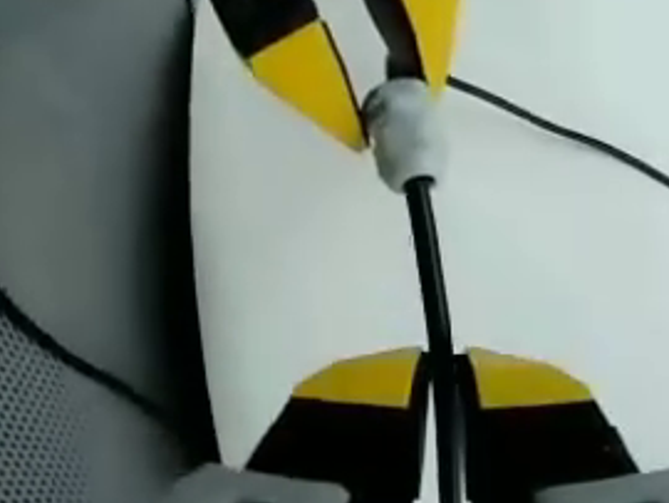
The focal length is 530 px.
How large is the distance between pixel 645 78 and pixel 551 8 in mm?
114

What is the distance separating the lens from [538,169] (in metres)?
0.324

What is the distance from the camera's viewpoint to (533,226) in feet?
0.996

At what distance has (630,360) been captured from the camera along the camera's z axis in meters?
0.280

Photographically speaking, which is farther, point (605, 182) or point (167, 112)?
point (605, 182)

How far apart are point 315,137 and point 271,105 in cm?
3.3

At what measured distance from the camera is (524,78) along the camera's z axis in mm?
357

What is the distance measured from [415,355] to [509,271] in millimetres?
192

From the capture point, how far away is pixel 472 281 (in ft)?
0.918

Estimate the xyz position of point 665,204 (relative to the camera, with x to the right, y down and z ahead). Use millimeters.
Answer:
(250, -26, 342)

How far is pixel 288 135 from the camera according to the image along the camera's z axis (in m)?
0.288

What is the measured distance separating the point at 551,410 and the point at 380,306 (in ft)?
0.588

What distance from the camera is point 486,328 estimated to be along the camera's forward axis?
10.62 inches

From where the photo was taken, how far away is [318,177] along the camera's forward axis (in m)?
0.282

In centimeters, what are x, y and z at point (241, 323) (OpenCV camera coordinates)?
(-4.4, 3.5, 24.3)

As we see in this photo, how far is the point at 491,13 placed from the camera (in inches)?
15.03

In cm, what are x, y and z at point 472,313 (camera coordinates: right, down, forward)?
(7.1, 3.4, 27.1)

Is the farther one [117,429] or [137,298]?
[137,298]

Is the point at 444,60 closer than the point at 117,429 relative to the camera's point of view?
Yes

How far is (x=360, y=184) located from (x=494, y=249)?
8.5cm

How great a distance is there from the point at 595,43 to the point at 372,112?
38.0 centimetres

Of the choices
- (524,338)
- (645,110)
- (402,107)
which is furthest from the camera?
(645,110)

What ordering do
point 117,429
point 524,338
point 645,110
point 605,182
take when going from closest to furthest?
point 117,429, point 524,338, point 605,182, point 645,110
